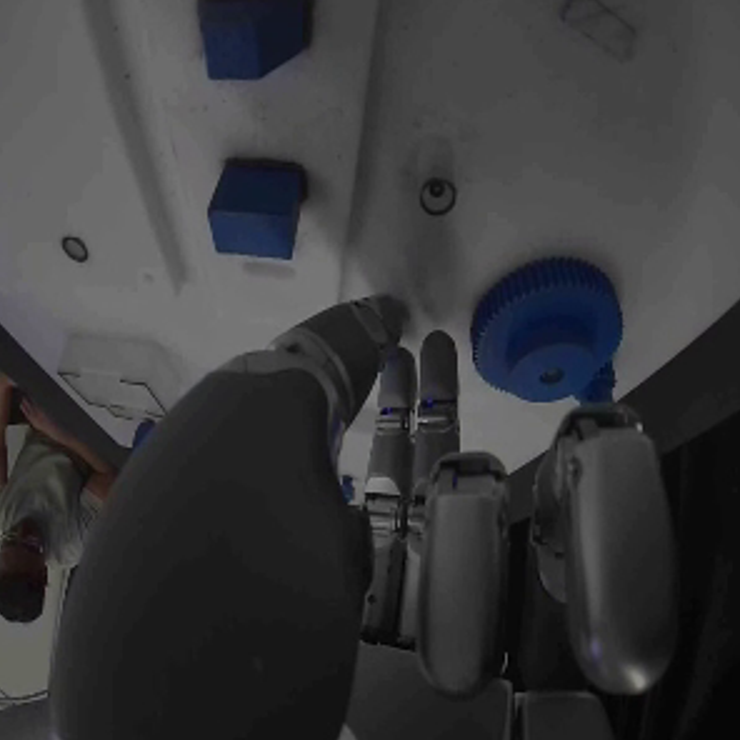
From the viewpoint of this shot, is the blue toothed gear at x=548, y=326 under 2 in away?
no
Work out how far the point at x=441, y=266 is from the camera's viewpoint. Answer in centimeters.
11.8 cm
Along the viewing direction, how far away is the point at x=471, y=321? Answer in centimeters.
13.7 cm
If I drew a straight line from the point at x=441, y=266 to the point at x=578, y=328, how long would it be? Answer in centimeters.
5.3 cm
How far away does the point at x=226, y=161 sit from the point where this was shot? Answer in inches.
3.3 in
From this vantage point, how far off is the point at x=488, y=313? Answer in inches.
4.8 in
